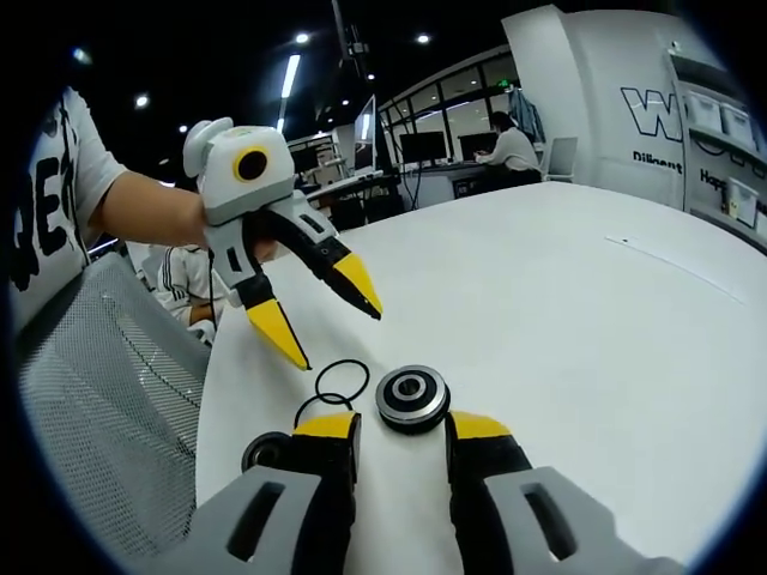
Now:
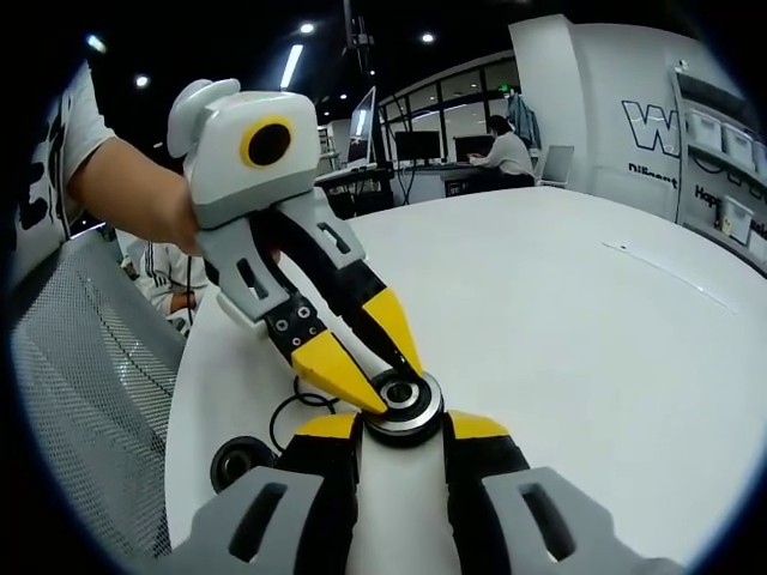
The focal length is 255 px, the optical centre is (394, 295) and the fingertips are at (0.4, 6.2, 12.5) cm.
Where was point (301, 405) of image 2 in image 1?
[321, 404]
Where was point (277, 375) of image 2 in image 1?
[299, 377]
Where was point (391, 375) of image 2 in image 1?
[403, 371]
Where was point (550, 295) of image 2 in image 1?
[550, 294]
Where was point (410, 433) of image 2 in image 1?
[419, 421]
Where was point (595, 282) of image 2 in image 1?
[595, 278]
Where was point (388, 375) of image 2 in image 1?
[401, 371]
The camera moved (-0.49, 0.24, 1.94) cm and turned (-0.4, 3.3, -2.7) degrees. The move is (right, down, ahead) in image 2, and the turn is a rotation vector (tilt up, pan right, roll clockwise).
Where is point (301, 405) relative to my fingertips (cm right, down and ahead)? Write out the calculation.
Same point in image 1: (321, 404)
Lens distortion: too large to triangulate
Depth ≈ 14.2 cm
Right of the camera ≈ -5.8 cm
Down from the camera ≈ 6.9 cm
Offset = (right, down, depth) - fingertips = (-5.8, 6.9, 14.2) - (0.4, 6.2, 12.5) = (-6.2, 0.7, 1.7) cm
Between the fingers? no
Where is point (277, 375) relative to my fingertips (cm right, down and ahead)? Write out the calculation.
Same point in image 1: (299, 377)
Lens distortion: too large to triangulate
Depth ≈ 16.6 cm
Right of the camera ≈ -8.6 cm
Down from the camera ≈ 5.9 cm
Offset = (right, down, depth) - fingertips = (-8.6, 5.9, 16.6) - (0.4, 6.2, 12.5) = (-9.0, -0.3, 4.1) cm
Between the fingers? no
